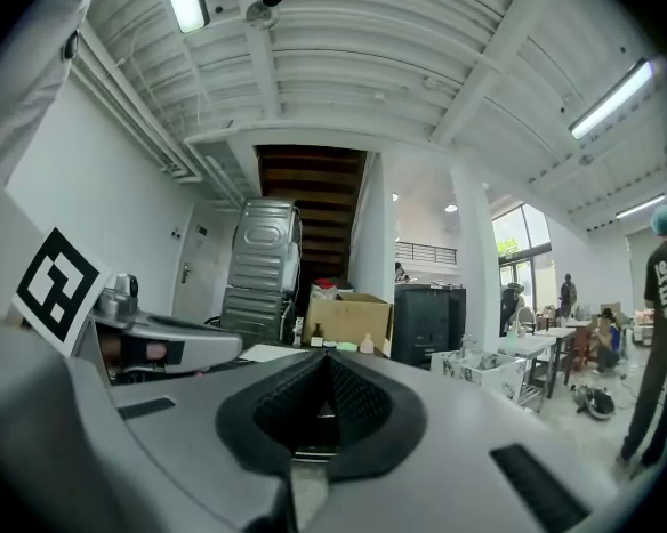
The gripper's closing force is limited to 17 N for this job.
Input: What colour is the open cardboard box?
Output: Brown
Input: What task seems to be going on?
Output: No clear task is visible; the gripper looks empty, facing a box and some bottles in a large room.
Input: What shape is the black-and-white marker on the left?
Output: Square
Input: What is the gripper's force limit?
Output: 17 N
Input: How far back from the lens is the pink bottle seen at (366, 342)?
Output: about 0.93 m
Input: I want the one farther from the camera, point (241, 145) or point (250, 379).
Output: point (241, 145)
